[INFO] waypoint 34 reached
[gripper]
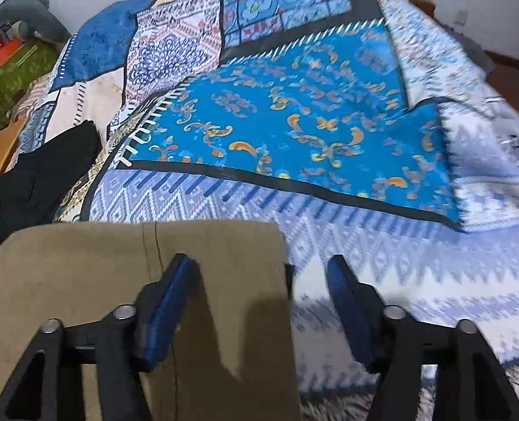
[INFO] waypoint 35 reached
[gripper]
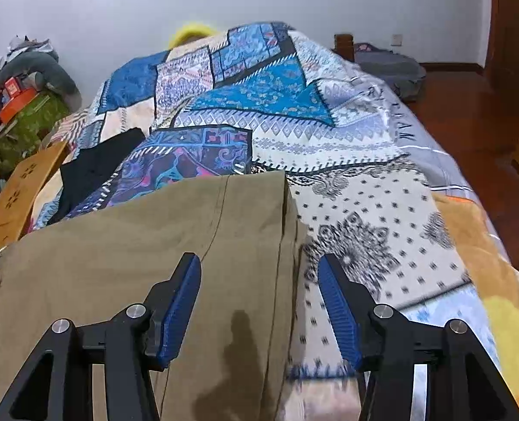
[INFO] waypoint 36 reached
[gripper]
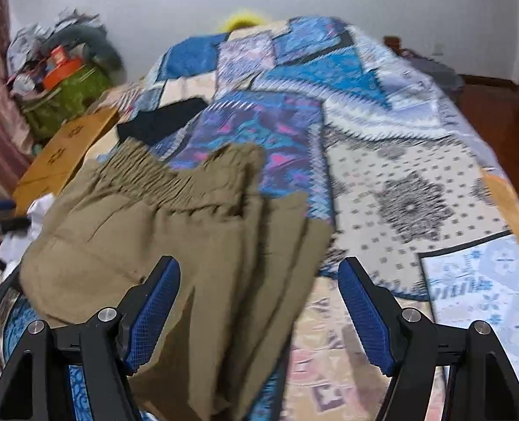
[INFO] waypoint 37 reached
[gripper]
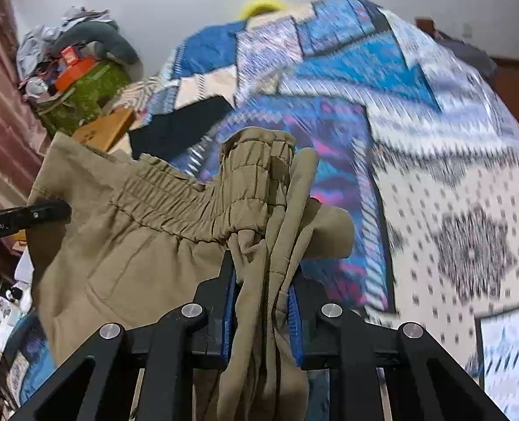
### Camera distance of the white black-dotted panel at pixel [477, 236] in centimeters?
20.3 cm

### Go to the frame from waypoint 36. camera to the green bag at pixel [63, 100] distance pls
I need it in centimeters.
117.7 cm

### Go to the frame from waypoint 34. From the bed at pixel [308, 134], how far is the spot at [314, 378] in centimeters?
14.6 cm

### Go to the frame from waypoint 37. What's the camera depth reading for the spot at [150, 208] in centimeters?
19.3 cm

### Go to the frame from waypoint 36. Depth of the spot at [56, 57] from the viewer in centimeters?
104.6 cm

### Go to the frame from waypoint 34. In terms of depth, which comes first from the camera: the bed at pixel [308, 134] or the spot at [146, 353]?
The spot at [146, 353]

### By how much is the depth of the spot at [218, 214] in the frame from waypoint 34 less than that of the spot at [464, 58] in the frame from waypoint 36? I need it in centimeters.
108.9 cm

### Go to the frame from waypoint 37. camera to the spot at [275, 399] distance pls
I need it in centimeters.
7.8 cm

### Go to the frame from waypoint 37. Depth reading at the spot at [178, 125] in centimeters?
54.7 cm

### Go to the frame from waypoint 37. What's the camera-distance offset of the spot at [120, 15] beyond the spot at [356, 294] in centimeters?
98.3 cm

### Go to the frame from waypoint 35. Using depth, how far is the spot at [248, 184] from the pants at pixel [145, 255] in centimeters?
12.7 cm

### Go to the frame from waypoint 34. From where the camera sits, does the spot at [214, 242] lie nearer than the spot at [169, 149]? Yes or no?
Yes

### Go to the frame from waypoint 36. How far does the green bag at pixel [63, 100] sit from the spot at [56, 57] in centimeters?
28.8 cm

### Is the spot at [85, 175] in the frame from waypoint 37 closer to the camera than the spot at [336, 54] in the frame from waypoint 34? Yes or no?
Yes

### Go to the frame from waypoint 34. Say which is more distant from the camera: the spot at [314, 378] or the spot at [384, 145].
The spot at [384, 145]

